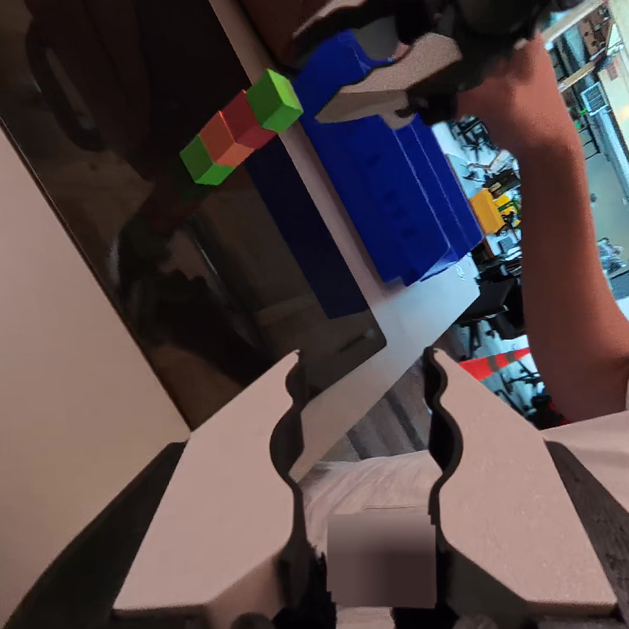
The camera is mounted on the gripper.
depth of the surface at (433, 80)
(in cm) 30 cm
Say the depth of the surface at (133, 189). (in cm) 34 cm
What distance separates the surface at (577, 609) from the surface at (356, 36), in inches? 15 in
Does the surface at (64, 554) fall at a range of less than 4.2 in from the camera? yes
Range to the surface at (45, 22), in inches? 14 in
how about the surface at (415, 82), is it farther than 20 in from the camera no
